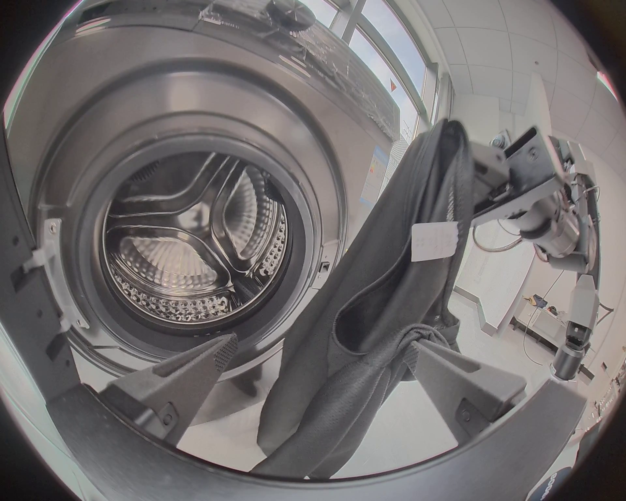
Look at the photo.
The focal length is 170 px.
Pixel (257, 189) lies at roughly 483 mm from the camera.
Of pixel (194, 324) and pixel (233, 138), the lower depth value goes to pixel (233, 138).
Looking at pixel (276, 284) and pixel (198, 269), the camera sits closer to pixel (276, 284).
In the real scene, pixel (296, 96) and pixel (198, 269) are separated by 489 mm, point to point.
